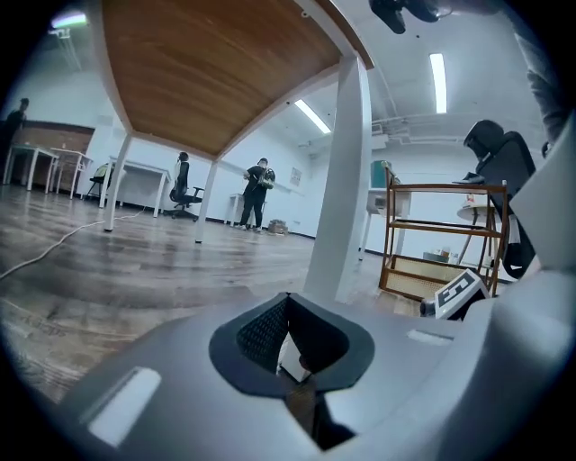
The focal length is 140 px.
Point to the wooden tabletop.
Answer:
(208, 63)

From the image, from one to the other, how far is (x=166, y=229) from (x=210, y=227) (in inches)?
34.25

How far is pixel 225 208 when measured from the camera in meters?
3.134

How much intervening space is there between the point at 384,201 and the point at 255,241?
57.90 inches

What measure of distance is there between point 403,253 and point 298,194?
11.641 feet

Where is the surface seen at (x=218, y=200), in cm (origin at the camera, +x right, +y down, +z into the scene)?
(-164.1, -66.2, 297.9)

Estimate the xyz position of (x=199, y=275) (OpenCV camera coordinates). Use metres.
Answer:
(-0.362, 0.196, 0.484)

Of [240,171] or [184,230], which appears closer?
[184,230]

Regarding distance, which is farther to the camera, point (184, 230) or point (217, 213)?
point (217, 213)

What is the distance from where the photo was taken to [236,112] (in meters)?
0.476

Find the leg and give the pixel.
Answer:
(346,179)

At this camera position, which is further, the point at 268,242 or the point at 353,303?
the point at 268,242

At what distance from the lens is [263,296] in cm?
46.3

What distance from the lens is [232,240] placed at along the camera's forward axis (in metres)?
1.384

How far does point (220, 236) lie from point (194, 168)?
2.116 metres

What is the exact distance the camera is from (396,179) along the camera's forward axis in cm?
110.2

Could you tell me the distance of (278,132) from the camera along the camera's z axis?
3.603 metres

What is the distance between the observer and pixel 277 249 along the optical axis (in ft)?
4.707

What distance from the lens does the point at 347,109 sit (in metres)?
0.179
